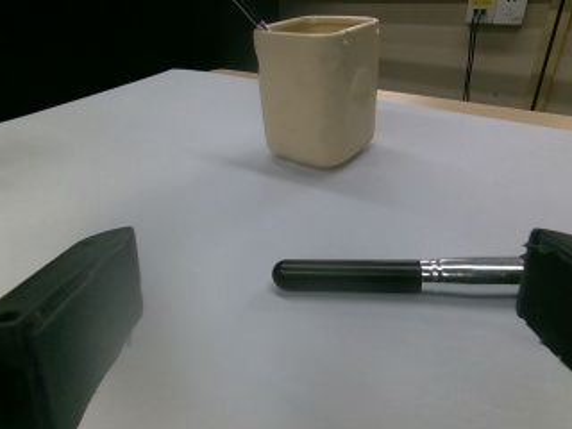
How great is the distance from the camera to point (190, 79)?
0.62m

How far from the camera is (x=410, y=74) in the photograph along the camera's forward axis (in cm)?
147.6

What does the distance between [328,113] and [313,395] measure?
0.669 feet

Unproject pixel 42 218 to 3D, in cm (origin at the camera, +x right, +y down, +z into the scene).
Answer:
(-19.0, 0.4, 30.4)

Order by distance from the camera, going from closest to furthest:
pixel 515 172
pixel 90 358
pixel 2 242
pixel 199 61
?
pixel 90 358, pixel 2 242, pixel 515 172, pixel 199 61

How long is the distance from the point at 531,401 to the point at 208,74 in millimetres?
620

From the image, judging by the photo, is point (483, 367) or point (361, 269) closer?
point (483, 367)

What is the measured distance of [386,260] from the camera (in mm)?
209

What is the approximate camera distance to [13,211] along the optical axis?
0.32 m

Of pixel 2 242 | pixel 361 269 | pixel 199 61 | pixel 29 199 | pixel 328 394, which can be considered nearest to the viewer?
pixel 328 394

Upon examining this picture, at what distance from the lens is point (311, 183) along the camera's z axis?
0.32 m

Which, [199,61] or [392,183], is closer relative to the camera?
[392,183]

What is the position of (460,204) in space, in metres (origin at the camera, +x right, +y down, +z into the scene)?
(0.124, -0.007, 0.273)

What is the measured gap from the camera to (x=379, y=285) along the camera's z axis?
20.3cm

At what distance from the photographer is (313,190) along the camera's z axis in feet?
1.00

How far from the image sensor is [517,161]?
318 millimetres

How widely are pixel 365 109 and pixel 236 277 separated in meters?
0.18

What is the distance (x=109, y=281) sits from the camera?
7.5 cm

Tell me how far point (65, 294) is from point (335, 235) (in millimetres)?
206

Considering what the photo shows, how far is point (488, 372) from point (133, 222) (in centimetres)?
24.5

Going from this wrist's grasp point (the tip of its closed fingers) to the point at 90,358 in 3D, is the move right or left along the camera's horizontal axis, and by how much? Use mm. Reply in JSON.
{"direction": "left", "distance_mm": 45}

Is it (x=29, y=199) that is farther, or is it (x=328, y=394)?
(x=29, y=199)

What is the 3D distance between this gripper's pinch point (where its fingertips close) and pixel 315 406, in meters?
0.09

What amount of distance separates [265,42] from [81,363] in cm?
27.9

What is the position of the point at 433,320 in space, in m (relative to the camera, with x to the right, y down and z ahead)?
(0.074, 0.053, 0.191)

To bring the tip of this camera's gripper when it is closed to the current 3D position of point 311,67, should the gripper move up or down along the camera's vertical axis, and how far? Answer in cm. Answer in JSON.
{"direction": "up", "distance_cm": 11.5}

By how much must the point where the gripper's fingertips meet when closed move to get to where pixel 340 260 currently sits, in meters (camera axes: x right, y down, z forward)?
(0.019, 0.017, 0.101)
